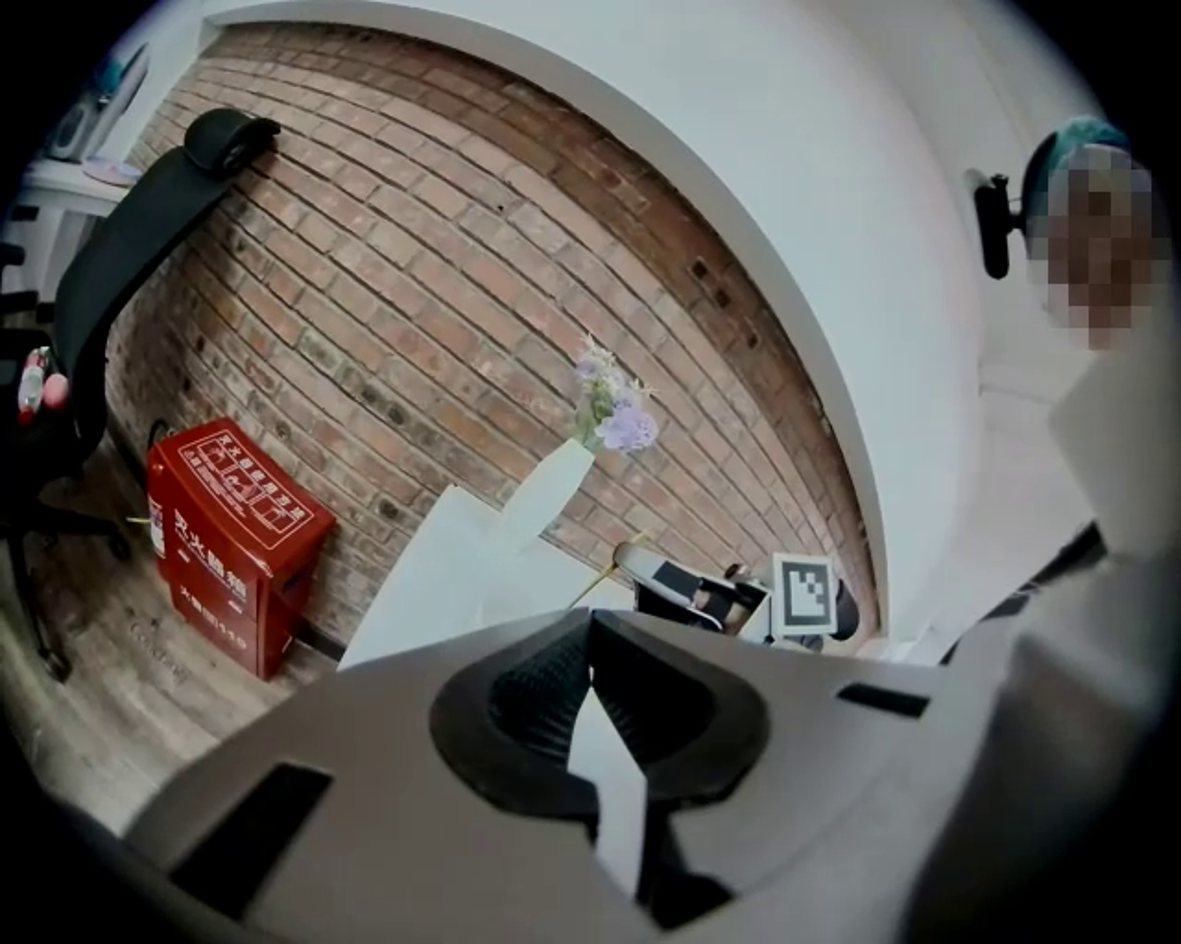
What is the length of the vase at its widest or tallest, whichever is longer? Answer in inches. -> 8.0
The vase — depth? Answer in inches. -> 16.3
